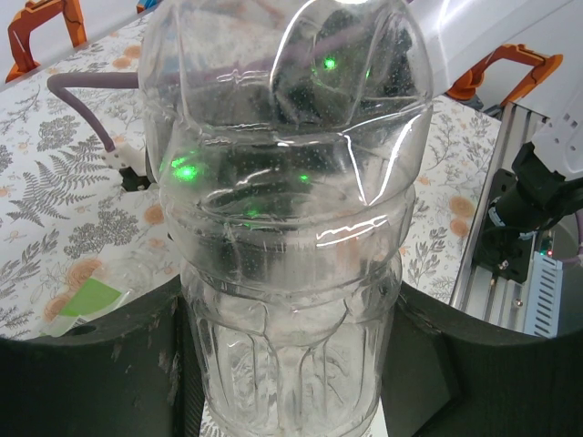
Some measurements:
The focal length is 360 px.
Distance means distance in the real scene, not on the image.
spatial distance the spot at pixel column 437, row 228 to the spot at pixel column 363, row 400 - 0.467 metres
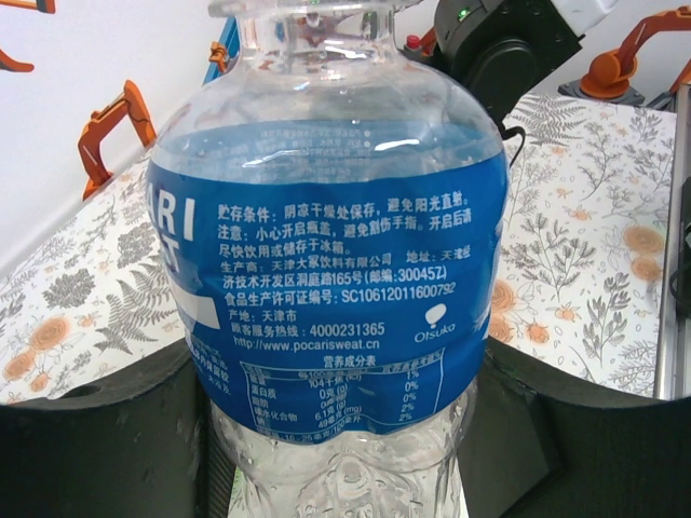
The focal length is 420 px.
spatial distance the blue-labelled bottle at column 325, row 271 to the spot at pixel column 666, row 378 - 0.436 metres
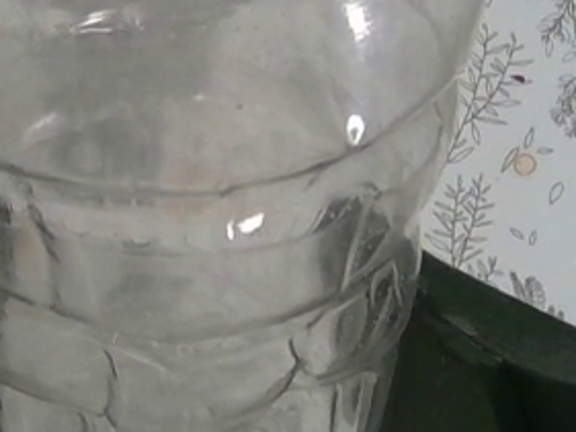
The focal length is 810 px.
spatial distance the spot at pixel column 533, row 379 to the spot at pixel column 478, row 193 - 0.239 metres
